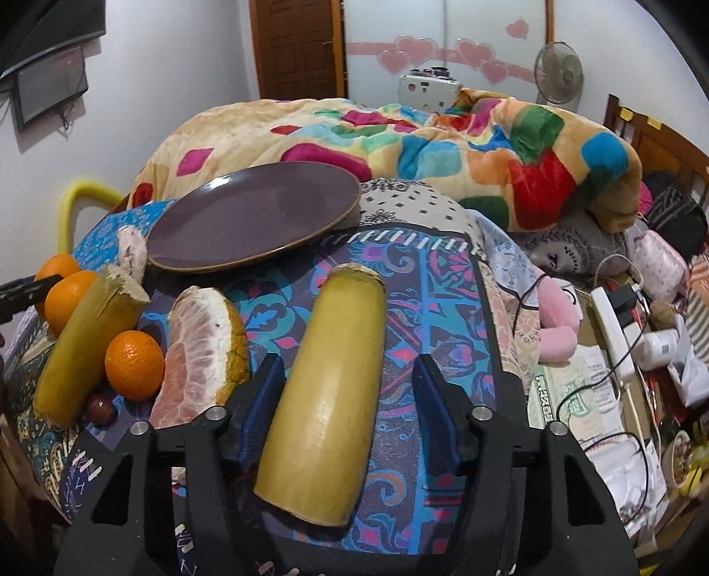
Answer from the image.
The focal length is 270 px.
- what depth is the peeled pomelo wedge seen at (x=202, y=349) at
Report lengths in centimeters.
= 11.1
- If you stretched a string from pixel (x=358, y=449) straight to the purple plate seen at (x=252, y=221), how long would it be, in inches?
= 7.8
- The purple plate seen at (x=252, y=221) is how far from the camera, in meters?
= 0.219
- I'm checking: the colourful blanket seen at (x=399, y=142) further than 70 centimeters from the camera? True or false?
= false
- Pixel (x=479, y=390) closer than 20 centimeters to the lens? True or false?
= true
